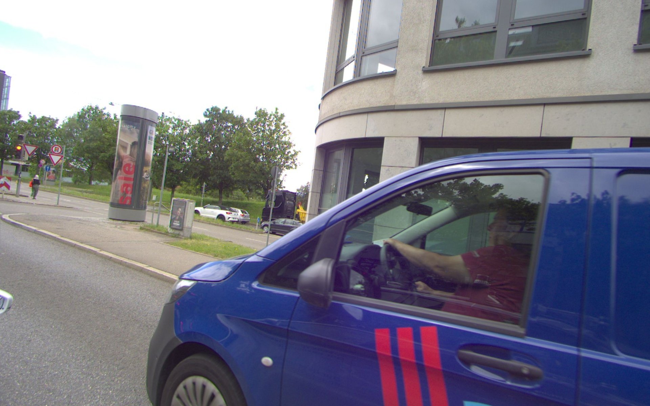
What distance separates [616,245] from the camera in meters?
1.10

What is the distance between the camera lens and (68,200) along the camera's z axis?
2655cm

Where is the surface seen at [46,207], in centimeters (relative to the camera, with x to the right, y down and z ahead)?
(-1591, -23, 1897)

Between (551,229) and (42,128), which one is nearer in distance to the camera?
(551,229)

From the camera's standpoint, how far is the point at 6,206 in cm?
1595

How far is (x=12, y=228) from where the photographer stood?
906 centimetres

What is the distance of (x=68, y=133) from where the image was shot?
173 ft

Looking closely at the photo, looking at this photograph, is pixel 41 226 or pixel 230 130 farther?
pixel 230 130

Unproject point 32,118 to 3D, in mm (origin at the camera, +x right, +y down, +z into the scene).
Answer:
(-42161, -12854, 47905)

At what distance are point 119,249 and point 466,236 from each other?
26.4ft

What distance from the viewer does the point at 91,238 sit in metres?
8.45

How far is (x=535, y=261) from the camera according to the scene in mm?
1337

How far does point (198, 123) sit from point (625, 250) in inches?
1768

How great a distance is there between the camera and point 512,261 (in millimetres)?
1396

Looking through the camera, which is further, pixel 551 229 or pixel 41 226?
pixel 41 226

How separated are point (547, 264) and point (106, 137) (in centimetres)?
4855

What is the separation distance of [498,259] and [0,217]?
1499 cm

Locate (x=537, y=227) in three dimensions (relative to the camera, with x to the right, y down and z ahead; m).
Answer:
(0.95, 0.07, 1.51)

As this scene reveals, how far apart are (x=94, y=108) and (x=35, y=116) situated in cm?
985

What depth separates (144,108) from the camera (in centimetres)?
1441

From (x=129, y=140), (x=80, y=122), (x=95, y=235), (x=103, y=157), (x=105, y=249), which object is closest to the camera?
(x=105, y=249)

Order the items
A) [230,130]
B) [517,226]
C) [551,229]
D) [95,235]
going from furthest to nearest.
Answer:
[230,130], [95,235], [517,226], [551,229]

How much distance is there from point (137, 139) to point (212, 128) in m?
27.9
